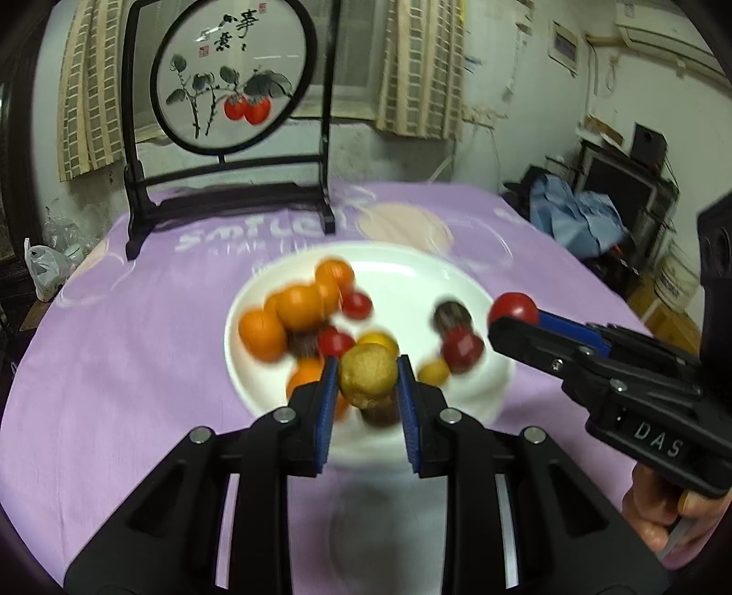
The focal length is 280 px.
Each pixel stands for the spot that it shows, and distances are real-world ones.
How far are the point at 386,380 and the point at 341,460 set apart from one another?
0.252 feet

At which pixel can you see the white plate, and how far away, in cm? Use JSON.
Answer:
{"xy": [411, 284], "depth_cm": 32.3}

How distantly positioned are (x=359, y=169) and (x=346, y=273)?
2.950ft

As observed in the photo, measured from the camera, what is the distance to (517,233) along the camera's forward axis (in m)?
0.477

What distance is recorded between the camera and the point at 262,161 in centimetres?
39.8

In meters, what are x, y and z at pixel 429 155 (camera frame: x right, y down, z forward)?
(0.272, -0.574, 1.080)

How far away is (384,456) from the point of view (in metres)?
0.149

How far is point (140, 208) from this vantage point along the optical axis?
1.173 feet

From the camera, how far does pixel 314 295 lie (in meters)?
0.215

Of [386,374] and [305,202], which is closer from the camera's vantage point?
[386,374]

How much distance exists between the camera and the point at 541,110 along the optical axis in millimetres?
1009

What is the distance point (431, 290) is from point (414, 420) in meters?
0.248

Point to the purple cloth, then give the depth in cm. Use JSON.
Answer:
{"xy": [137, 366], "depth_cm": 19.5}

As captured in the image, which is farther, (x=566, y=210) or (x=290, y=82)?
(x=566, y=210)

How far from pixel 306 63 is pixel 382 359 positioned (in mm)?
383

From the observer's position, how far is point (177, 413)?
173mm

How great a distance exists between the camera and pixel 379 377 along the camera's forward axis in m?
0.106

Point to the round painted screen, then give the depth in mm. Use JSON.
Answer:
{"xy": [233, 77], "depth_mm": 290}

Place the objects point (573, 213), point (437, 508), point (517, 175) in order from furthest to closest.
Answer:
point (517, 175), point (573, 213), point (437, 508)

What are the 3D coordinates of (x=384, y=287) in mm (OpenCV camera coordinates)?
(21, -4, 321)
